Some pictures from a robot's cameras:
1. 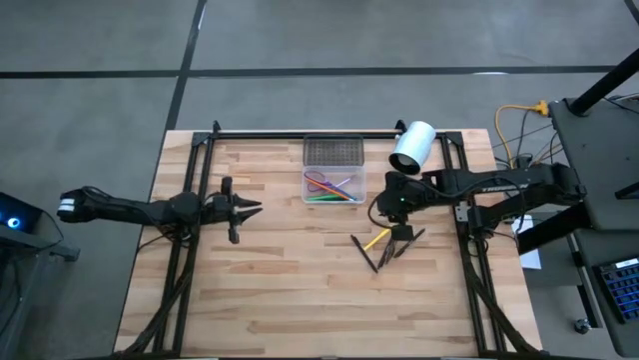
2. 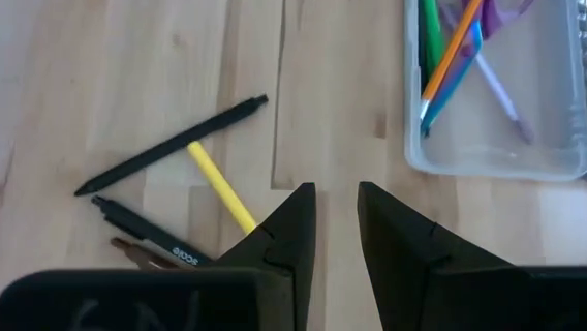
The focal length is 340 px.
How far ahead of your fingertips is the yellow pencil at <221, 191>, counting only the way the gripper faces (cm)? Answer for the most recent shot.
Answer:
About 11.0 cm.
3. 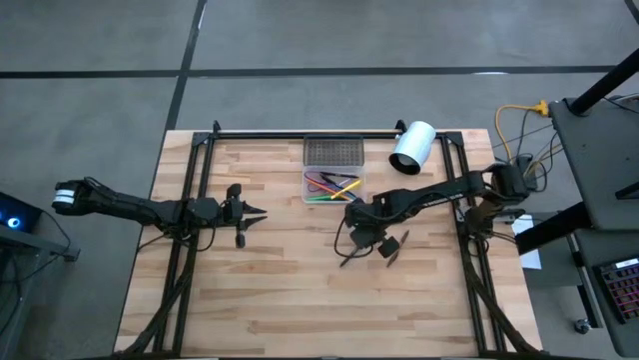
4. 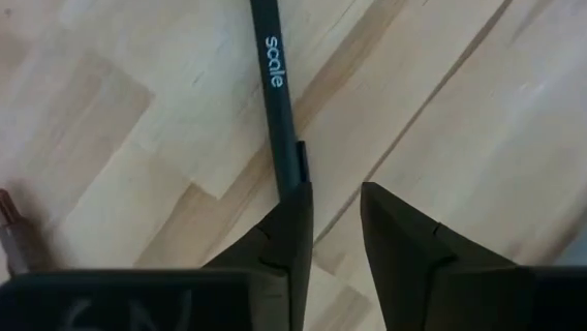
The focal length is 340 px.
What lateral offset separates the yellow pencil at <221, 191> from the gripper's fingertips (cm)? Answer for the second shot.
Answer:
Left 7.3 cm.
